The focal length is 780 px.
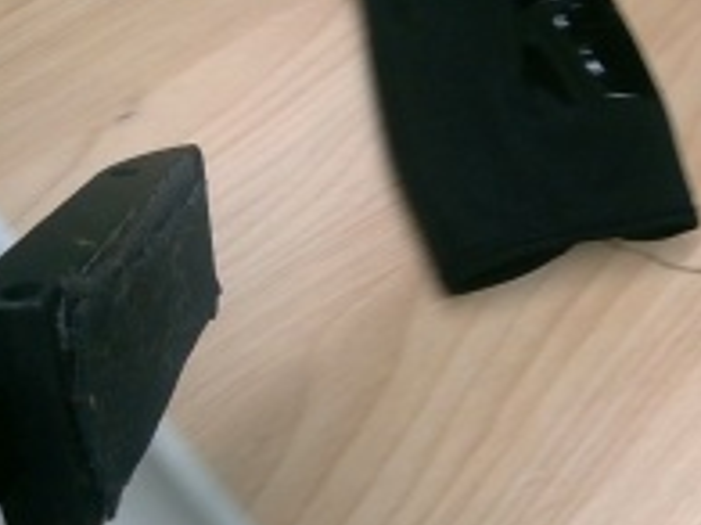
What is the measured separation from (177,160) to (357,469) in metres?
0.138

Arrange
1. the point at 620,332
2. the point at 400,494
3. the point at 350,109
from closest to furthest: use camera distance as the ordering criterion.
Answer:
the point at 400,494, the point at 620,332, the point at 350,109

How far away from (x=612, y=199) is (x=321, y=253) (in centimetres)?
9.2

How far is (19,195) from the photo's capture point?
0.791 feet

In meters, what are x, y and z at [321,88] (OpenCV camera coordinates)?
(-0.009, -0.059, 0.264)

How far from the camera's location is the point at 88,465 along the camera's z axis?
78 millimetres

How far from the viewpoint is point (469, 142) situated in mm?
242

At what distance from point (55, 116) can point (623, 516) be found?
207 mm

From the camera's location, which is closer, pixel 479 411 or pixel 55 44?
pixel 479 411

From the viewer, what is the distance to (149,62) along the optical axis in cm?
26.3

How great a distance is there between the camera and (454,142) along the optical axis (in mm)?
242

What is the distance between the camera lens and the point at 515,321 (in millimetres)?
236

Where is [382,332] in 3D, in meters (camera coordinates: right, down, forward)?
(0.010, 0.020, 0.232)

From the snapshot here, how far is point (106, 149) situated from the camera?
24.9 centimetres

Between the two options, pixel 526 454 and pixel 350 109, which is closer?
pixel 526 454

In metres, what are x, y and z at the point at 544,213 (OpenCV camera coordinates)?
(0.060, -0.015, 0.233)

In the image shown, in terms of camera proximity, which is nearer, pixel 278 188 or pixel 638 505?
pixel 638 505

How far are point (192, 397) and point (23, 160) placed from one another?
0.090m

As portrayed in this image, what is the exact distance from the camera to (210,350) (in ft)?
0.745

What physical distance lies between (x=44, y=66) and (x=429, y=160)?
0.417ft

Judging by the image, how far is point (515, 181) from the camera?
0.237m

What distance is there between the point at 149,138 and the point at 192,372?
0.251 ft

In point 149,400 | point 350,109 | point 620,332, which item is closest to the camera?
point 149,400
